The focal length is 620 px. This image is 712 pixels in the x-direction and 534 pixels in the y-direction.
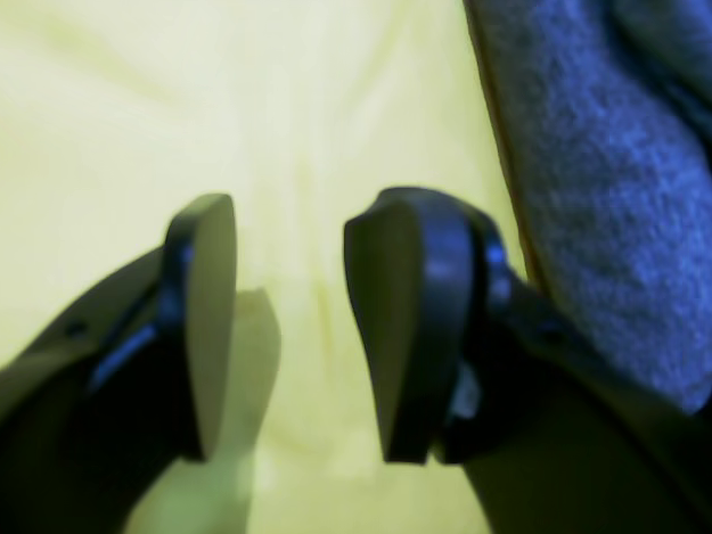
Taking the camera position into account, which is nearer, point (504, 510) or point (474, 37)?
point (504, 510)

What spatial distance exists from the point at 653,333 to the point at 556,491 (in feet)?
0.442

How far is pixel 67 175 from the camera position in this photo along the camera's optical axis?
13.3 cm

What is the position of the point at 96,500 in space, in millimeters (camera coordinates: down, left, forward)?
(30, 34, 79)

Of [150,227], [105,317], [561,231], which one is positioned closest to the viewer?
[105,317]

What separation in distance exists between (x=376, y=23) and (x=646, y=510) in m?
0.147

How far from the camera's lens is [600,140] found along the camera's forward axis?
0.612 feet

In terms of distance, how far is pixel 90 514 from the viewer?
0.252 feet

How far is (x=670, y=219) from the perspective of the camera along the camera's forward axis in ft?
0.620

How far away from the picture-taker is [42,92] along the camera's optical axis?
0.427 feet

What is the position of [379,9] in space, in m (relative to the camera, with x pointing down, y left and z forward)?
(-0.072, -0.006, 0.175)

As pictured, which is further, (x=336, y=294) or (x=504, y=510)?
(x=336, y=294)

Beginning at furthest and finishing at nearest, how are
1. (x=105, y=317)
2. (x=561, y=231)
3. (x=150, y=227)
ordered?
(x=561, y=231)
(x=150, y=227)
(x=105, y=317)

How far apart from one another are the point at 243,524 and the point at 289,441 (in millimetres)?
24

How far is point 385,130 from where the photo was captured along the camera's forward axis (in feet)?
0.579

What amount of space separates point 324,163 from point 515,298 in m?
0.087

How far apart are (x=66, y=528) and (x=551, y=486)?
59mm

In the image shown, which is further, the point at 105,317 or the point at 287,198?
the point at 287,198

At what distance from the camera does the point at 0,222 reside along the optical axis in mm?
126

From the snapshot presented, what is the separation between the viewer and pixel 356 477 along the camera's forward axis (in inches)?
6.80

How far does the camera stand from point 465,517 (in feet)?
0.638

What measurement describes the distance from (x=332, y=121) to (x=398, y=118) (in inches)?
0.86

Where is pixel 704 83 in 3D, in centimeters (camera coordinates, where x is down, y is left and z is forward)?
(-5.9, -11.2, 20.4)
